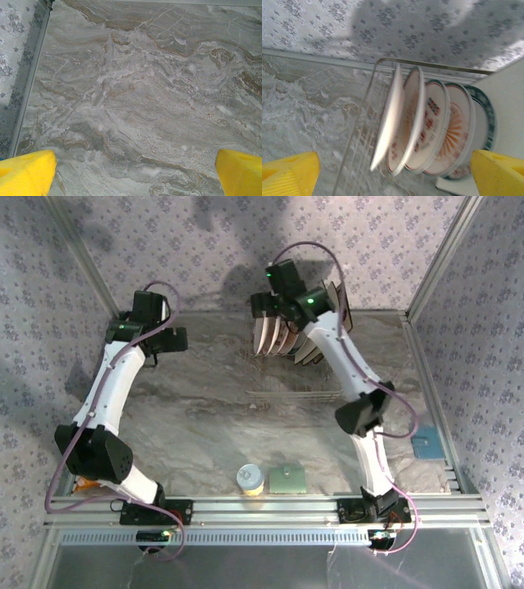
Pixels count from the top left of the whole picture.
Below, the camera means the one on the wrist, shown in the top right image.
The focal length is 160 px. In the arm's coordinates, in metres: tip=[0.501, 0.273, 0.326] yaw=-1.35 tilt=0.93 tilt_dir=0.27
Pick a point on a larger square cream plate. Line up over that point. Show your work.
Larger square cream plate: at (507, 102)
Where the gripper would land: (405, 175)
Gap right in the picture ≈ 0.168 m
Gap up in the picture ≈ 0.094 m
Picture right, in the arm's axes = (cos(yaw), sin(yaw)) = (cos(-1.35), sin(-1.35)) = (0.219, -0.976)
Picture up, in the arm's axes = (-sin(yaw), cos(yaw)) = (0.976, 0.219)
Move = gap right × picture right + gap up × picture up = 0.168 × (0.219, -0.976) + 0.094 × (0.976, 0.219) = (0.129, -0.143) m
Goal = tip + move = (0.501, 0.273) + (0.129, -0.143) = (0.630, 0.130) m
Distance to move = √(0.129² + (-0.143)²) = 0.193 m
Lined up before moving (within 0.02 m)? 0.193 ≥ 0.02, so no
